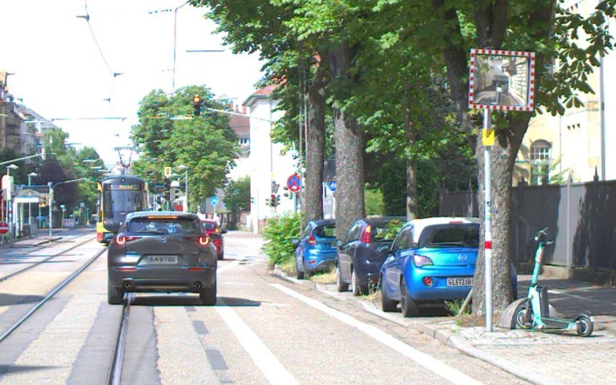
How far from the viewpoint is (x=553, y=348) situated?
24059mm

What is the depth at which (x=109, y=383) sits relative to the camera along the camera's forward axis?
1839 cm

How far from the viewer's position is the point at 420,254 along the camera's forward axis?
105 ft

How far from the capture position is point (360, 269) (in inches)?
1635

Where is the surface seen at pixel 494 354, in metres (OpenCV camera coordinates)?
(2.08, 1.78, 23.40)

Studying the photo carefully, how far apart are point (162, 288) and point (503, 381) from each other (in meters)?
14.4

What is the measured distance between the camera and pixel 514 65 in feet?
84.1

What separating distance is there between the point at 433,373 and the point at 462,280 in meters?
10.3

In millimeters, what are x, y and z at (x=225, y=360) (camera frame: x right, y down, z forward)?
(-853, 1717, 21595)

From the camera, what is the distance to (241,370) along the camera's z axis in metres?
20.3

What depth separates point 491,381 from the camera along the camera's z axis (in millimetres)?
19789

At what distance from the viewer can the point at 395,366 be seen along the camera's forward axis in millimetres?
21507

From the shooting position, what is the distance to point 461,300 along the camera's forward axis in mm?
31525

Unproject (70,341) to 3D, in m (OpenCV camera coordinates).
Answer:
(-2.77, 1.73, 24.40)

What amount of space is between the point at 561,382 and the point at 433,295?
11.4 m

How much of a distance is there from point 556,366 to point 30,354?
546 cm

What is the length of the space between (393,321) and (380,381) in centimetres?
1071
